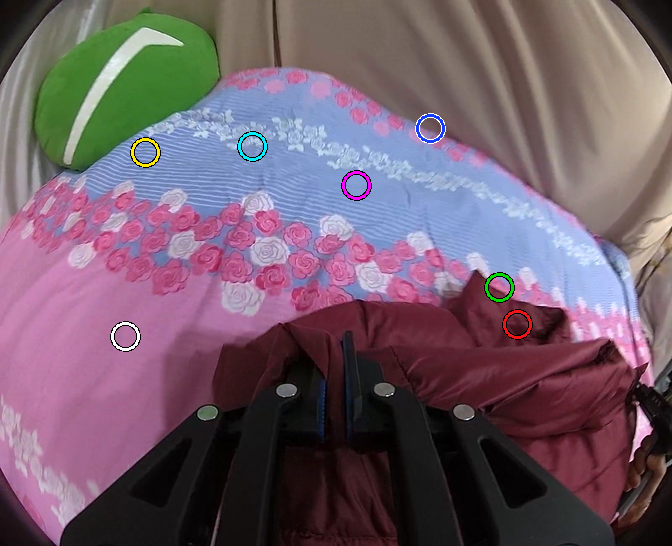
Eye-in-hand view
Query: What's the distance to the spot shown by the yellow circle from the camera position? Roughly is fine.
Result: 25 cm.
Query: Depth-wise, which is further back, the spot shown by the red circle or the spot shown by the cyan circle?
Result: The spot shown by the cyan circle.
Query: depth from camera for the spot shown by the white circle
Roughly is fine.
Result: 14 cm.
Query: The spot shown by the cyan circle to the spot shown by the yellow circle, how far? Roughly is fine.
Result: 16 cm.
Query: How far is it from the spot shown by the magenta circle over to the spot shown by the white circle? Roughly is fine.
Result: 29 cm.
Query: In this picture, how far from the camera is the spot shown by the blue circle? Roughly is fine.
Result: 40 cm.
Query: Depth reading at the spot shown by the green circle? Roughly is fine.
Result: 29 cm.
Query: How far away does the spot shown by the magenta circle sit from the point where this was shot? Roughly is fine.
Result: 31 cm.
